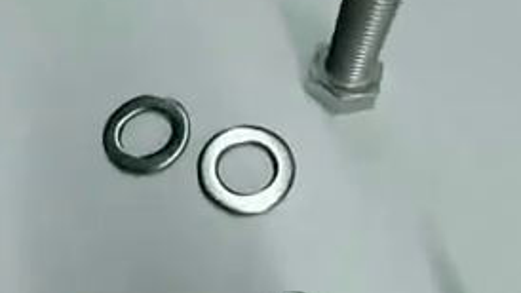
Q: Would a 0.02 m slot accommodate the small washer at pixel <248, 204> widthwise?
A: No
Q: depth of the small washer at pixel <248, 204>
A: Somewhere near 14.9 cm.
